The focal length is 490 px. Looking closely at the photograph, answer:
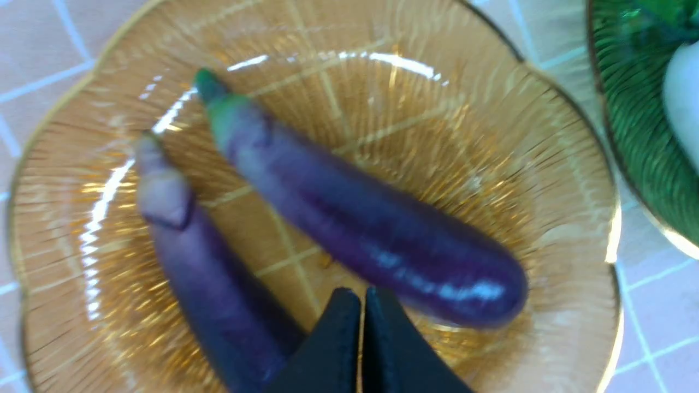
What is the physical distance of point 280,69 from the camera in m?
0.205

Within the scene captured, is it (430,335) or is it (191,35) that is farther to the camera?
(430,335)

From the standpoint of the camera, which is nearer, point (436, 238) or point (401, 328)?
point (401, 328)

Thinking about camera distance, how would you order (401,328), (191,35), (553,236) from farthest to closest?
(553,236) → (191,35) → (401,328)

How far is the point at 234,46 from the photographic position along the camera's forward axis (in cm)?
19.4

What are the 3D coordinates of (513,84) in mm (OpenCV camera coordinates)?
(67, -49, 204)

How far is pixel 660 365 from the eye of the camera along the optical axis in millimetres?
249

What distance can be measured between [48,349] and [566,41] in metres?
0.268

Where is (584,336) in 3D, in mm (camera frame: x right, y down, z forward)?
(113, 65, 241)

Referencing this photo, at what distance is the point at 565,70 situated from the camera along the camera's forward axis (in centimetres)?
22.8

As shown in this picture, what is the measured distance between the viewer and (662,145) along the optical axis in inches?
8.98

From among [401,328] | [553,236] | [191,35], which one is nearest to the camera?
[401,328]

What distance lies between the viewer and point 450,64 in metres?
0.211

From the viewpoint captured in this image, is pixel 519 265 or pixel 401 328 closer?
pixel 401 328

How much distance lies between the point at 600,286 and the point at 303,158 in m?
0.147

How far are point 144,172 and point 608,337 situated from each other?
0.743 ft

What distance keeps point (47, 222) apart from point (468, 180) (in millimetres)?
182

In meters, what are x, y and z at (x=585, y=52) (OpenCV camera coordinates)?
(0.108, -0.070, 0.230)

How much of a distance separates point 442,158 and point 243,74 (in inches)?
3.75

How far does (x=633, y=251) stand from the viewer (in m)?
0.244

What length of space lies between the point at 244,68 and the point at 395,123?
0.070 meters

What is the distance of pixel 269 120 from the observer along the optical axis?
0.199 m

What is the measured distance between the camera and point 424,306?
0.194 meters
